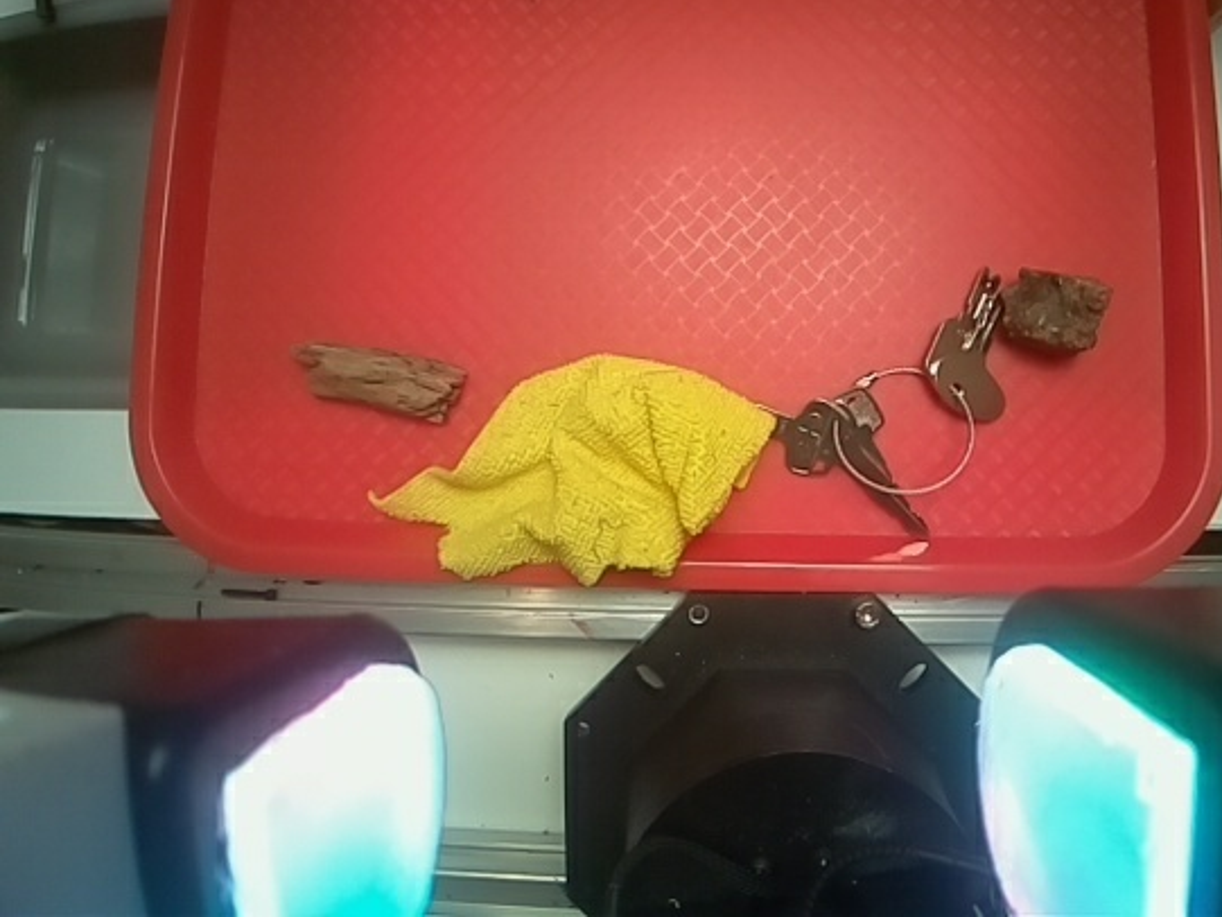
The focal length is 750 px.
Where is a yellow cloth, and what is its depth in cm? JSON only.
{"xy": [595, 468], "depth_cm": 26.3}
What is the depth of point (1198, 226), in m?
0.273
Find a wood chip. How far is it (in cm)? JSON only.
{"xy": [380, 382], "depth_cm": 28.1}
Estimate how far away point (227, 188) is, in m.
0.295
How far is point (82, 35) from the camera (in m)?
0.312
